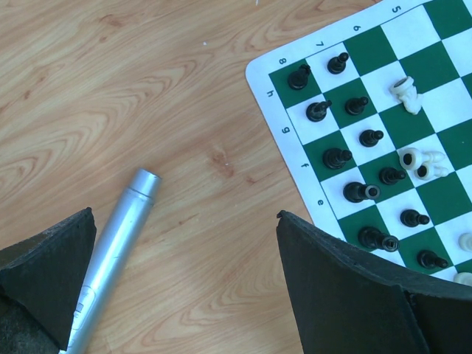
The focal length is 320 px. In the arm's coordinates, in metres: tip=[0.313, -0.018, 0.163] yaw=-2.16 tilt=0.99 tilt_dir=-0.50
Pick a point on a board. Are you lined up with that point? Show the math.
Board: pixel (422, 40)
Where the gripper would land, going straight down: (208, 213)
Offset right in the image ~ 0.195 m
Offset up in the image ~ 0.159 m
Image right, in the arm's axes = (cos(yaw), sin(yaw)) = (cos(-2.16), sin(-2.16)) = (-0.556, -0.831)
Image up, in the arm's axes = (-sin(yaw), cos(yaw)) = (0.831, -0.556)
Move = offset right * image right + offset up * image up = 0.195 * (-0.556, -0.831) + 0.159 * (0.831, -0.556) = (0.024, -0.250) m
Target = tip + move = (0.313, -0.018) + (0.024, -0.250) = (0.337, -0.268) m
Distance to move = sqrt(0.024**2 + (-0.250)**2) = 0.251 m
Lined up (within 0.02 m)? 0.251 >= 0.02, so no
